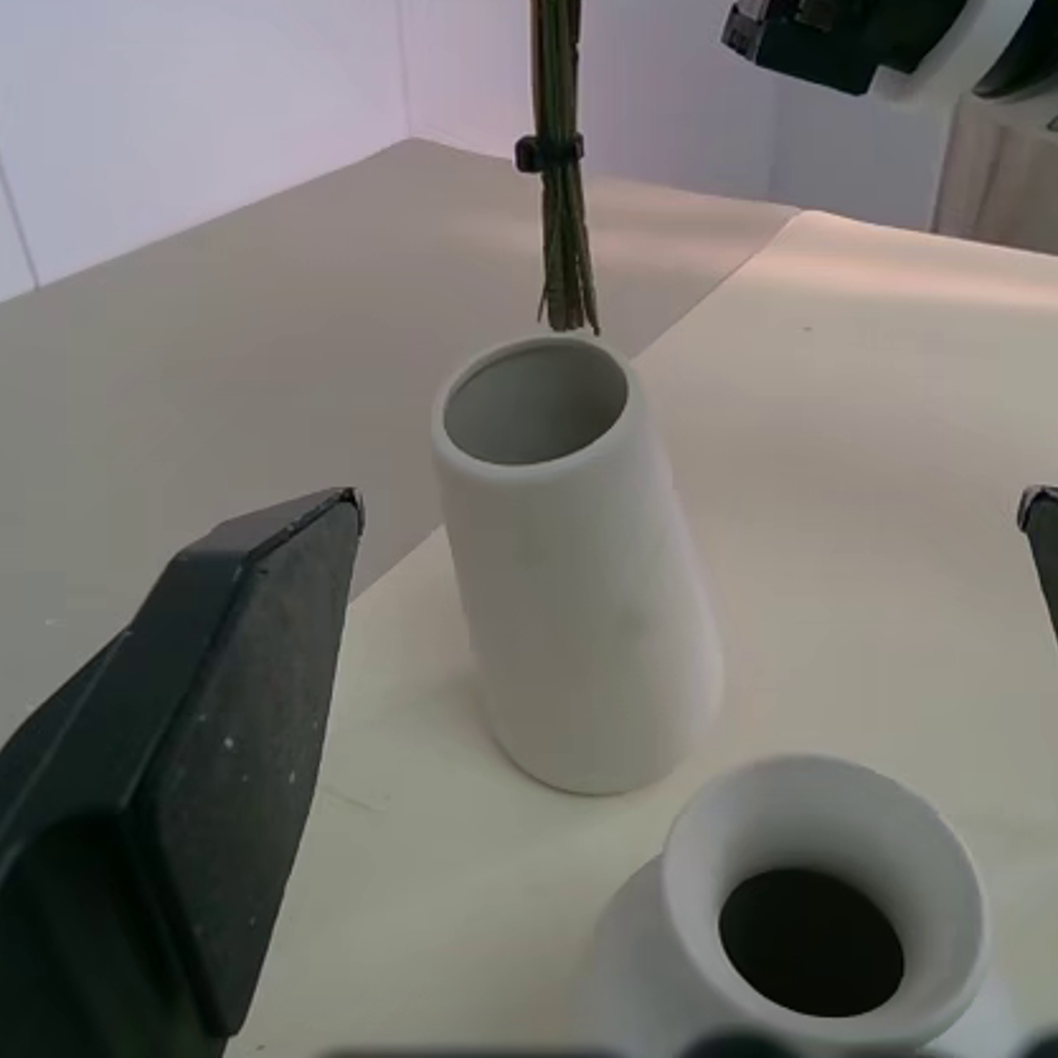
Before I go further, how long is the taller vase seen at (597, 650)? Measure in cm. Just the number.
14.0
In this image, is the taller vase seen at (597, 650) narrower than 9.3 centimetres? (yes/no)
Yes.
Depth estimate for the taller vase seen at (597, 650), please. Measure in cm. Just the number.
28.1
